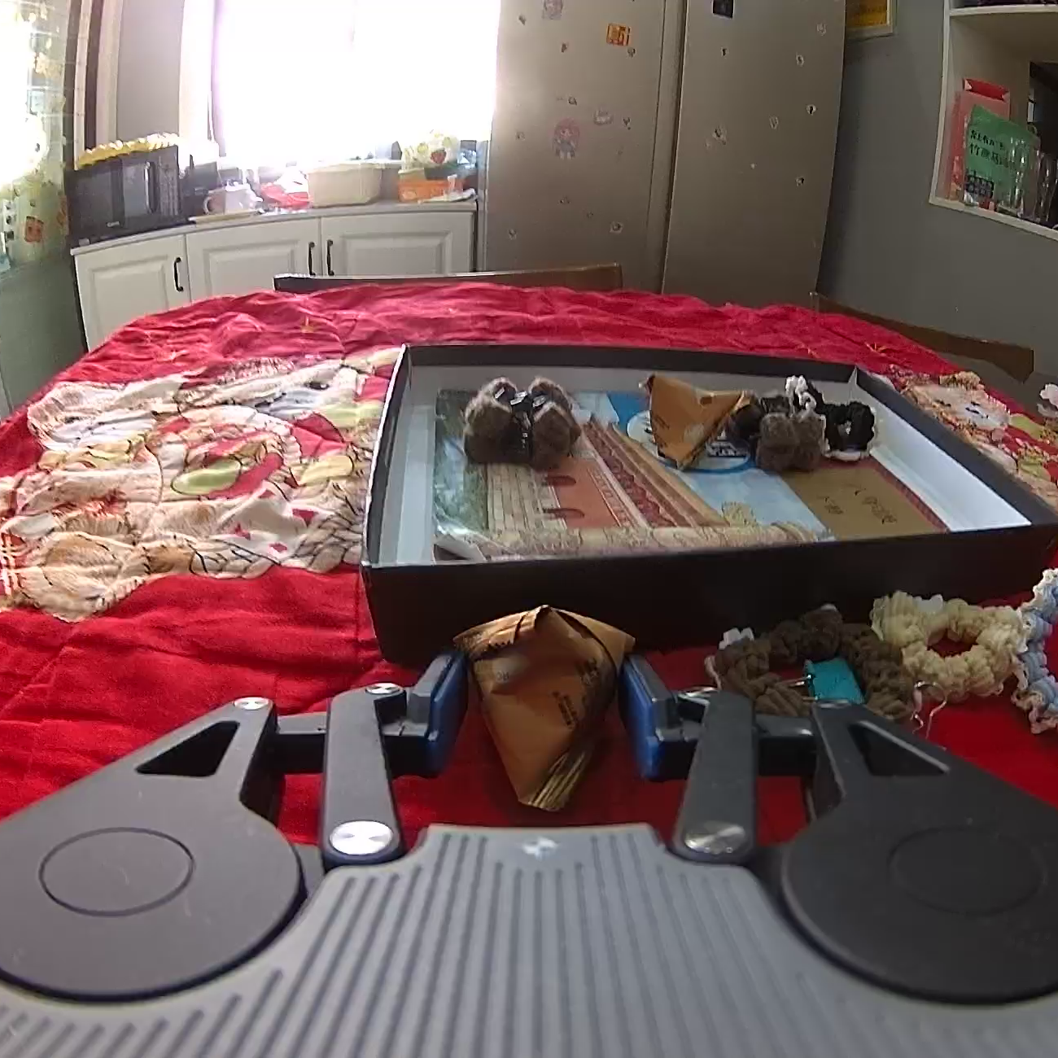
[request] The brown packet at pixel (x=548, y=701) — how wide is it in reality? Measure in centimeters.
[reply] 3.2 cm wide.
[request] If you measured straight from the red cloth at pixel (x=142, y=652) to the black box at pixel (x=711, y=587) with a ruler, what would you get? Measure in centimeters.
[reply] It's about 20.0 cm.
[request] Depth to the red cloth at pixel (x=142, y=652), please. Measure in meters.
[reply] It's roughly 0.179 m from the lens.
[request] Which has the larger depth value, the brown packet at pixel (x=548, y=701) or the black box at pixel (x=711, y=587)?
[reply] The black box sits farther back.
